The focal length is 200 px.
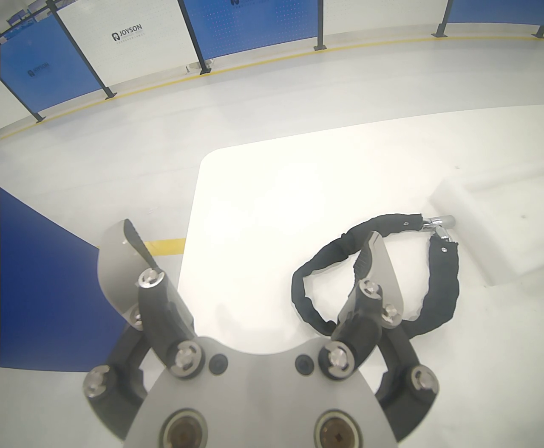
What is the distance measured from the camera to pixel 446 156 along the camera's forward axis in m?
0.384

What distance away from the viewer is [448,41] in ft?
6.905

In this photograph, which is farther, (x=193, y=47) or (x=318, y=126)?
(x=193, y=47)

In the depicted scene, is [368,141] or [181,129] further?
[181,129]

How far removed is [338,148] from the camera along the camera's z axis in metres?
0.447

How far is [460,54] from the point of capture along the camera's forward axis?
190.2 centimetres

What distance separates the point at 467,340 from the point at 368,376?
0.131 m

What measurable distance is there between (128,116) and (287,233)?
279.9 centimetres

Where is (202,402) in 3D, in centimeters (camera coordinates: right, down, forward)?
(-1.7, 4.8, 5.3)

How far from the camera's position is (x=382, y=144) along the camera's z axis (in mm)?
432

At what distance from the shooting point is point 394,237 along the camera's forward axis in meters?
0.314

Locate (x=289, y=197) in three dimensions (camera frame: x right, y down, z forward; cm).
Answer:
(5.0, -5.1, 39.6)

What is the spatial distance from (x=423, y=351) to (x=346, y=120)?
1.742 metres

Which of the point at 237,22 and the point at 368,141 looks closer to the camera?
the point at 368,141

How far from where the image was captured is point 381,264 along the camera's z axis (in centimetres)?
10.0

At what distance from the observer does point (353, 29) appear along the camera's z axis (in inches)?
91.31

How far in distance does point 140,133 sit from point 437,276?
246.3 centimetres
